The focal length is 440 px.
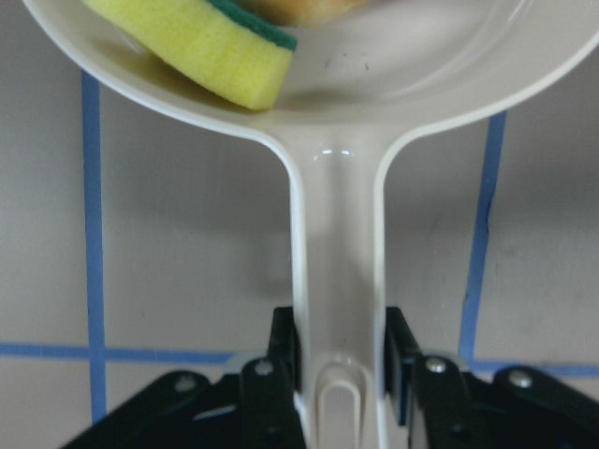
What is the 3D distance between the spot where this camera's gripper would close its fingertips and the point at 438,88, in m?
0.11

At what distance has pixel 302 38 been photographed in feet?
0.62

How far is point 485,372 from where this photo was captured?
0.29 meters

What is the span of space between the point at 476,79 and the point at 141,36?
0.13 m

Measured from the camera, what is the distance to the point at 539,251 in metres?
0.28

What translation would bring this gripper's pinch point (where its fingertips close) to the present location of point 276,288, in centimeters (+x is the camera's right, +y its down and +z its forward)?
(-3.0, 0.2, 11.5)

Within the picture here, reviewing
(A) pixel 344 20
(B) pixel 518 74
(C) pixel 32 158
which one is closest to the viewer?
(B) pixel 518 74

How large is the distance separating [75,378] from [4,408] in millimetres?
52

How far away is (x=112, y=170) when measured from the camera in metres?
0.26

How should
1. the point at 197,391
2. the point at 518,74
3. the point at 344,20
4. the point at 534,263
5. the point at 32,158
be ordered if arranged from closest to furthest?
the point at 197,391 < the point at 518,74 < the point at 344,20 < the point at 32,158 < the point at 534,263

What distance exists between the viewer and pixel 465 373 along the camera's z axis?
10.9 cm

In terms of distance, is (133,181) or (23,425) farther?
(23,425)

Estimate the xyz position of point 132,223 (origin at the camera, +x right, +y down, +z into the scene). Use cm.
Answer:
(-10.5, 0.0, 26.3)

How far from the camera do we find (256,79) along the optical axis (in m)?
0.17

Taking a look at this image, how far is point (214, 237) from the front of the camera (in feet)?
0.88

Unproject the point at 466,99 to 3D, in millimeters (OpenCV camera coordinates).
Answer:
(58, -45, 158)

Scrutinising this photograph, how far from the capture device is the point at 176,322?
275 millimetres

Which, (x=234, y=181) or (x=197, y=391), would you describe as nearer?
(x=197, y=391)

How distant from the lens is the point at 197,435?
101 mm

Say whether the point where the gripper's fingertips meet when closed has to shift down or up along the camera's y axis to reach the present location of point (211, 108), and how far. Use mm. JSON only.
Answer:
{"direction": "up", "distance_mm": 80}

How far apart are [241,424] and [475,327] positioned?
235 mm

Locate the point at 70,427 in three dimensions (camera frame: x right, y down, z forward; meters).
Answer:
(-0.155, 0.134, 0.285)

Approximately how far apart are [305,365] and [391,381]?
28 millimetres

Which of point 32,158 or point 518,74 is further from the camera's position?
point 32,158

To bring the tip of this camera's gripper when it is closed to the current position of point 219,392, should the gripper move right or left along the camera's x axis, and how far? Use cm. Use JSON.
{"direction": "left", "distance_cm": 3.3}

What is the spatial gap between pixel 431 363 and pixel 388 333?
0.092ft
